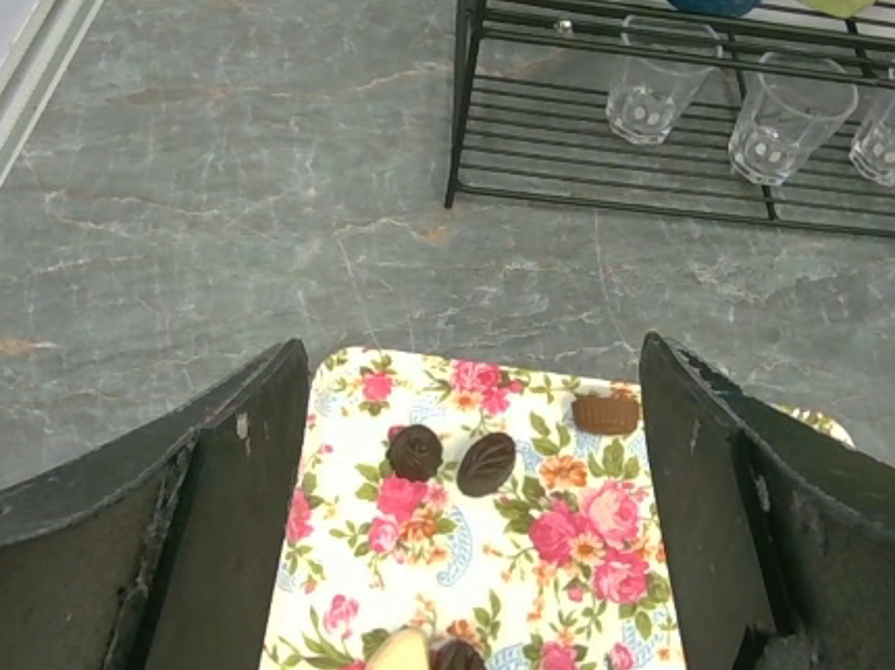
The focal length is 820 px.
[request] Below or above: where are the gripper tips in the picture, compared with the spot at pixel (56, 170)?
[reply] Below
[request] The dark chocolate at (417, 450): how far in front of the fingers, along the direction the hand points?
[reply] Approx. 0.104 metres
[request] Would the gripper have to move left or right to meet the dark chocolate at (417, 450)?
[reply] Left
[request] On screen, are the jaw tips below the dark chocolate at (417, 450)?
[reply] No
